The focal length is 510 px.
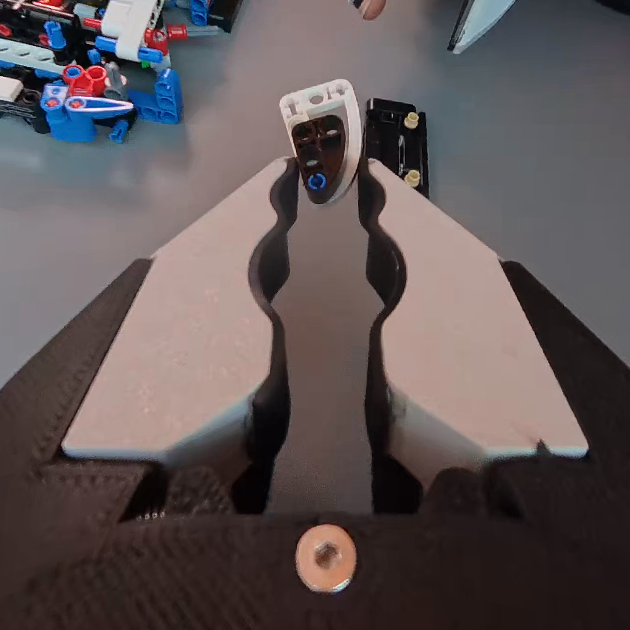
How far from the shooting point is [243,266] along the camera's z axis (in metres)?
0.09

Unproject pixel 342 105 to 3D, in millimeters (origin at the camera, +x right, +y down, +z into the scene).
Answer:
(9, -68, 148)

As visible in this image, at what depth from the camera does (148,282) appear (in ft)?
0.30

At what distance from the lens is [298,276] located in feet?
0.61

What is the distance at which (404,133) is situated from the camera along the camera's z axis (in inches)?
8.22

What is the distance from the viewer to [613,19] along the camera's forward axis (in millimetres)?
273

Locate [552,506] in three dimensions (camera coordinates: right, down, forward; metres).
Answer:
(0.027, 0.020, 0.063)

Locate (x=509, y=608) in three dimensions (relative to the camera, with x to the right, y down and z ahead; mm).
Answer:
(18, 26, 53)

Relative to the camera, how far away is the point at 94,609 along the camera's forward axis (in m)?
0.05

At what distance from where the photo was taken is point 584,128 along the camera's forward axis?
0.23 meters

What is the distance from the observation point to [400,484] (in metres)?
0.17

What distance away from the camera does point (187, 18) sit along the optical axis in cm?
22.4
